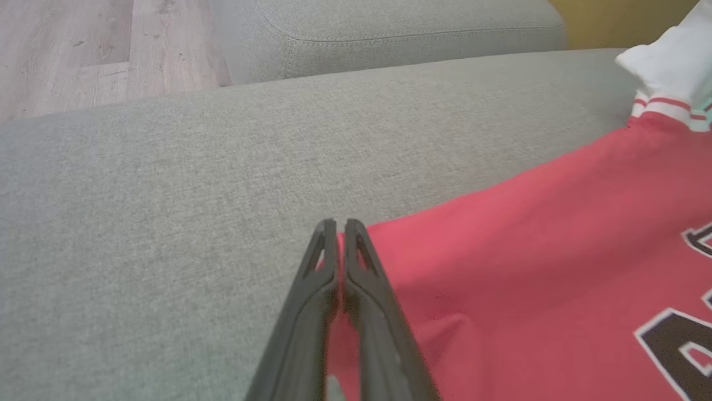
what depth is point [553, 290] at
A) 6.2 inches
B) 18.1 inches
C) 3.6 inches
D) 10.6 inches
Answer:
A) 6.2 inches
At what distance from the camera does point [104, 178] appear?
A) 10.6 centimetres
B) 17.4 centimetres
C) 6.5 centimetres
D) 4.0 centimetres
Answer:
B) 17.4 centimetres
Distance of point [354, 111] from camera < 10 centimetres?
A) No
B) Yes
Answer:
A) No
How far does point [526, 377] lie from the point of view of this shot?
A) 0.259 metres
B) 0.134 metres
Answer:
B) 0.134 metres
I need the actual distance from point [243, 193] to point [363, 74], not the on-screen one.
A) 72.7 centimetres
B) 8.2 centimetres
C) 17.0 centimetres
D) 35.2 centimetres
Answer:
C) 17.0 centimetres
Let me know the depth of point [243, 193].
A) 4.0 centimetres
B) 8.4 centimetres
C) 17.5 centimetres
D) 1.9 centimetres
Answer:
C) 17.5 centimetres
